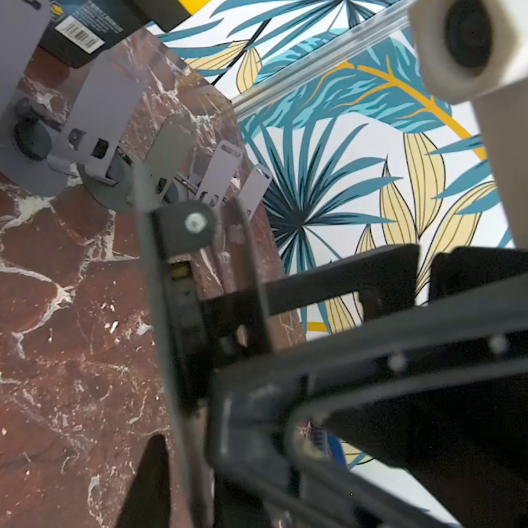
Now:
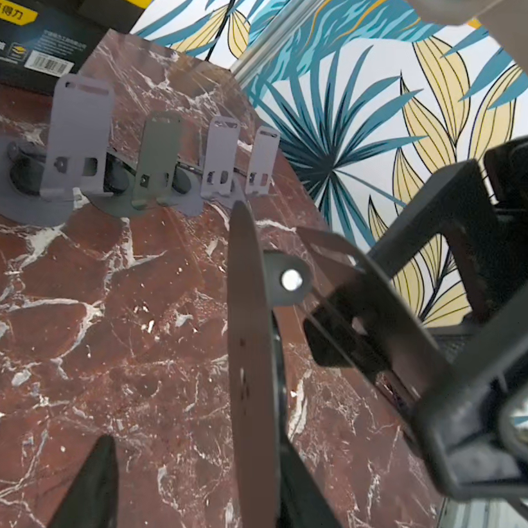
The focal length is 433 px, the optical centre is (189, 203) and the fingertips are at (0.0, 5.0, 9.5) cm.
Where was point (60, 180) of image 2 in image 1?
[68, 152]
